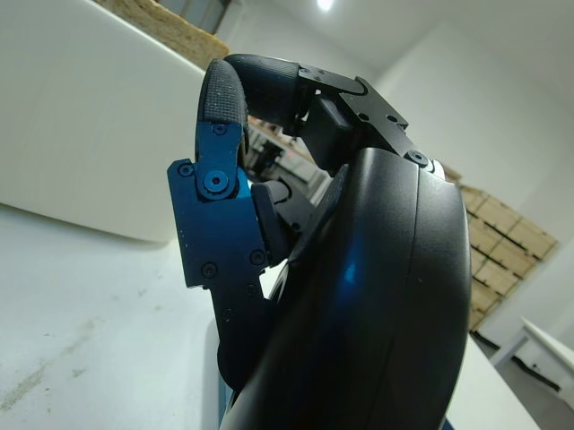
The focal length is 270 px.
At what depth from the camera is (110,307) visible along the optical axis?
0.614 feet

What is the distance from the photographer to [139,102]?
199 millimetres

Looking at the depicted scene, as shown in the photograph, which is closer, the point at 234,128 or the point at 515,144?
the point at 234,128

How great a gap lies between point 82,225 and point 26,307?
0.09 m

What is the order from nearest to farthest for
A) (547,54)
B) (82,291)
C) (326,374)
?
(326,374) < (82,291) < (547,54)

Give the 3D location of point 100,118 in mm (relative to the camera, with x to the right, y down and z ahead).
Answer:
(-131, -68, 196)

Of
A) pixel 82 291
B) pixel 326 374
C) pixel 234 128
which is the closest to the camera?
pixel 326 374

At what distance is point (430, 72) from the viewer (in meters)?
2.94

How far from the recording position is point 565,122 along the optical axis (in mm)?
2778

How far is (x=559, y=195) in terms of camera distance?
2.79 metres

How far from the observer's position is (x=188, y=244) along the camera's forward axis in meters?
0.08

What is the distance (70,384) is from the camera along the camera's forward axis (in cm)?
13.7

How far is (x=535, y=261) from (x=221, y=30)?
4.38 m

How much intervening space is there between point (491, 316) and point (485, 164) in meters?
1.66

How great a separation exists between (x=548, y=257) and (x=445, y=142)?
1.53 metres

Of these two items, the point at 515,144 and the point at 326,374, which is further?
the point at 515,144

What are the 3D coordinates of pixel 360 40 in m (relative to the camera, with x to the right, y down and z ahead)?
(0.909, -1.937, 3.047)

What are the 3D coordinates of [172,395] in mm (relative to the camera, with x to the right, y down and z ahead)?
(-64, 109, 160)

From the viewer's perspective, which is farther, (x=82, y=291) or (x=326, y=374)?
(x=82, y=291)

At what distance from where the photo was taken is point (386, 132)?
0.298 ft

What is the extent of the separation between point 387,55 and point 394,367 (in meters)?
3.66

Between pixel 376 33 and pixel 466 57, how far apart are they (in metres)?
0.99

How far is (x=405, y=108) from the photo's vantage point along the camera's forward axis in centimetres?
306.3
